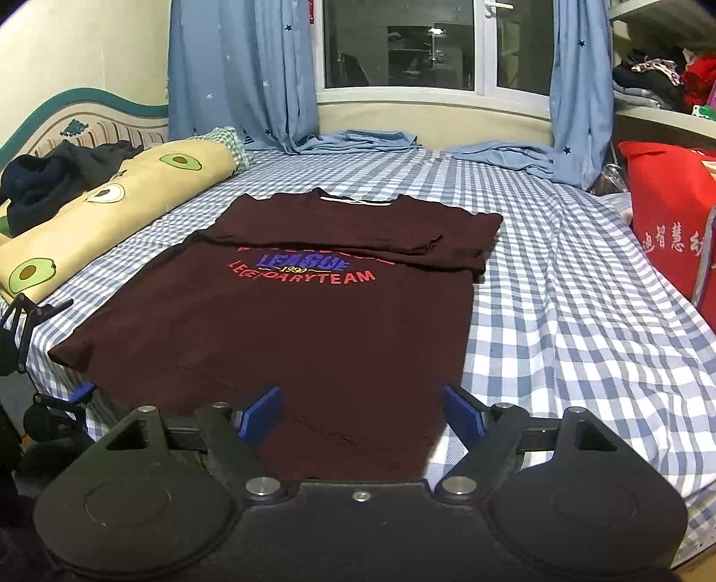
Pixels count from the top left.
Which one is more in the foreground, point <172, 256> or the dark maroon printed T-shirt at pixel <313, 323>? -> The dark maroon printed T-shirt at pixel <313, 323>, I think.
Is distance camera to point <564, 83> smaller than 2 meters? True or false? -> true
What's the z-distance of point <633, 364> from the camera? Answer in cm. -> It's 30.6 centimeters away.
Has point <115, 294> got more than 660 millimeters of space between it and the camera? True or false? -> false
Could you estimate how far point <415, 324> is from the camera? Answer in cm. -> The depth is 37.1 centimeters.
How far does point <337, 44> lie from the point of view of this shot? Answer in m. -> Maybe 1.332 meters.
